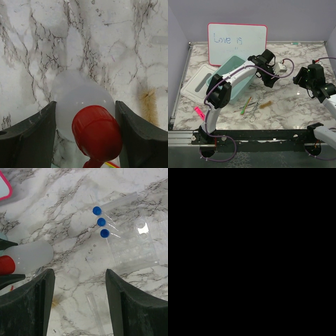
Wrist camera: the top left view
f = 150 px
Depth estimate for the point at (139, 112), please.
25.3 centimeters.
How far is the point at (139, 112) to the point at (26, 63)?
19.7 centimeters.
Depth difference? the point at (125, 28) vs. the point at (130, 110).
10.6 centimeters.
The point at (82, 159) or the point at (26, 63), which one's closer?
The point at (26, 63).
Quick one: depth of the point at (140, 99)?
24.8 centimeters.
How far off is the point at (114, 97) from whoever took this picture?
24.4 centimeters.
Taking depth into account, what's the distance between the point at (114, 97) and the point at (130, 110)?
12.9 centimeters.
